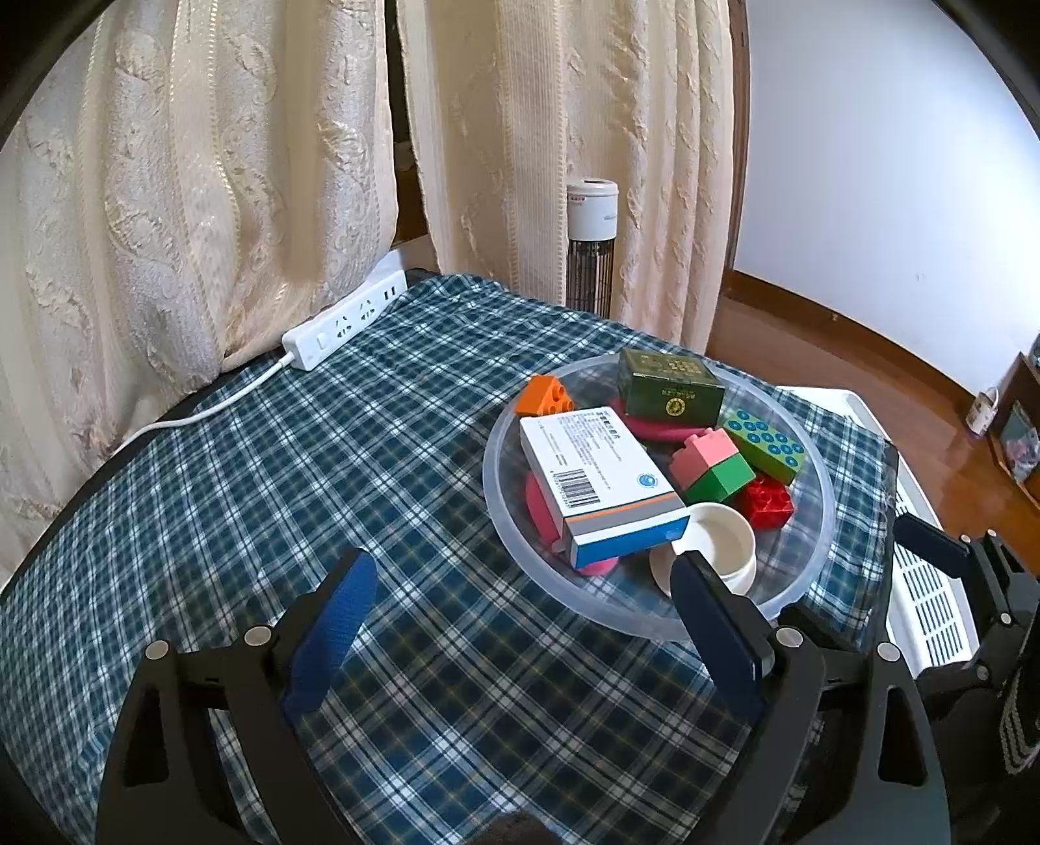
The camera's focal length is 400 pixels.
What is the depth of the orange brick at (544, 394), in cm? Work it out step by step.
Physical size ~ 3.1 cm
Opposite edges: (520, 396), (566, 394)
Size in pixels = sqrt((566 - 520)**2 + (396 - 394)**2) = 46 px
Depth = focal length * physical size / size in pixels = 400 * 3.1 / 46 = 27.0 cm
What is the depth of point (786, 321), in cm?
196.8
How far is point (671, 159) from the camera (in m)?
0.843
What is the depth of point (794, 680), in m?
0.051
